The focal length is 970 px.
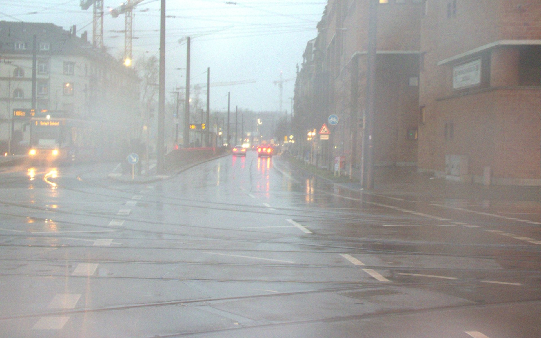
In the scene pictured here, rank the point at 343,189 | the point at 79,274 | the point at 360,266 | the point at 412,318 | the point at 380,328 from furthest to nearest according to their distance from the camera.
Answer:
the point at 343,189
the point at 360,266
the point at 79,274
the point at 412,318
the point at 380,328

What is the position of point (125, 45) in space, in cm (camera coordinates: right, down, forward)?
(-542, -452, 3662)

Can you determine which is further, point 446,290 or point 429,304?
point 446,290

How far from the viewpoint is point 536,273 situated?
40.4 ft

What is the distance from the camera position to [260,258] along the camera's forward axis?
1332 cm

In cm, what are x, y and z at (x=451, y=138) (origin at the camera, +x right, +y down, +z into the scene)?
(1024, -152, 5418)

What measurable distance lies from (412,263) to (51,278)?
4.84 meters

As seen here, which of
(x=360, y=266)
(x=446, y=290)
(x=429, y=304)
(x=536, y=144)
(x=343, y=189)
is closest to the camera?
(x=429, y=304)

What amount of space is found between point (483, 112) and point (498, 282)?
37.0 metres

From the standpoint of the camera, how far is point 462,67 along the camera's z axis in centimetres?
5384

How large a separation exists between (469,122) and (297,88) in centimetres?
1167

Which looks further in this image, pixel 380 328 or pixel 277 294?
pixel 277 294

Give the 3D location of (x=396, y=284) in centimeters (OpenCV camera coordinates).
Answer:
(148, 137, 1121)

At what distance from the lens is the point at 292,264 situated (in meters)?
12.7

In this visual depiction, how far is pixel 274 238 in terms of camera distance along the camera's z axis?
16089mm

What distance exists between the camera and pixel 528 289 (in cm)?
1097

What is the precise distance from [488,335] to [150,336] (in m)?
2.81

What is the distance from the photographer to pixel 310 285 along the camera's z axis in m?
11.1

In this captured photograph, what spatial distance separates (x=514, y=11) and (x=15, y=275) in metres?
36.1

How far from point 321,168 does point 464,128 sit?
20044 mm

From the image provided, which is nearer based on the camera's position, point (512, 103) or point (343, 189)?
point (512, 103)

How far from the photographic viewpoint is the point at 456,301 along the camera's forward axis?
32.9 feet

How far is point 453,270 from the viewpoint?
12.4 meters
